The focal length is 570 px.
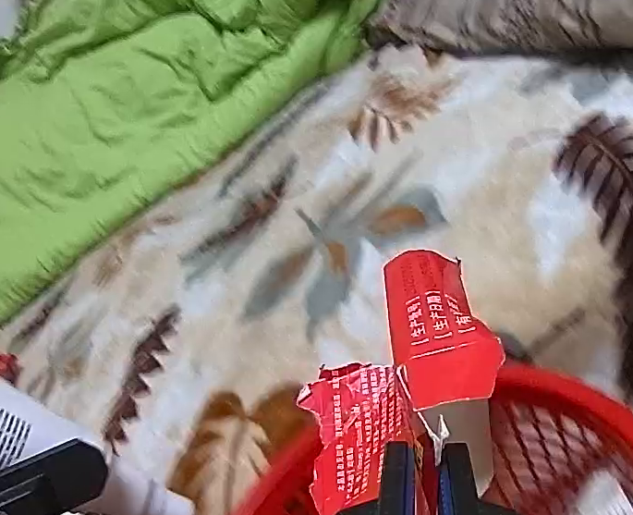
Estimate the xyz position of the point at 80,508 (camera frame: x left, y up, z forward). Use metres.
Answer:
(0.080, -0.078, 0.161)

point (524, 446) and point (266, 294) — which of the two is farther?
point (266, 294)

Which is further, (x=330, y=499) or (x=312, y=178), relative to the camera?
(x=312, y=178)

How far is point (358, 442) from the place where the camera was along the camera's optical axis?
15.9cm

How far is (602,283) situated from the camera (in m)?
0.272

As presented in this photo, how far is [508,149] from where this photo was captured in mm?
364

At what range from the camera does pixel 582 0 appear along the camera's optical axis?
367 mm

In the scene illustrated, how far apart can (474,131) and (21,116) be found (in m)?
0.838

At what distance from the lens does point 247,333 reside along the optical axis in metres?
0.373

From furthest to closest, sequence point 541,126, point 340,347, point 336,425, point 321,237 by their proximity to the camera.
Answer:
point 321,237 → point 541,126 → point 340,347 → point 336,425

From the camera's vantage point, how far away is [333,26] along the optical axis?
2.443 feet

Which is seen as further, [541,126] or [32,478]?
[541,126]

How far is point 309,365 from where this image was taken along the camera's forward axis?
12.71 inches

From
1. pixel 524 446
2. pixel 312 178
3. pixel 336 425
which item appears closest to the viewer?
pixel 336 425

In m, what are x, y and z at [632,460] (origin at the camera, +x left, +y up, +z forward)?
(-0.111, -0.072, 0.170)

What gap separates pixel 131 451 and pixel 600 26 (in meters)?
0.446

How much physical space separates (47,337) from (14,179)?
359mm

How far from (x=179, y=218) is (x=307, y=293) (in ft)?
1.102

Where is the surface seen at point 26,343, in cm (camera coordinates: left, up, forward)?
(38.9, -10.2, 67.8)

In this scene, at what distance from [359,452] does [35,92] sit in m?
1.019

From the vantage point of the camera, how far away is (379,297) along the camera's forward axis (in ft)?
1.084

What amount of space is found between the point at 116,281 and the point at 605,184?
0.498 metres

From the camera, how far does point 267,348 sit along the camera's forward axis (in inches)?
13.83
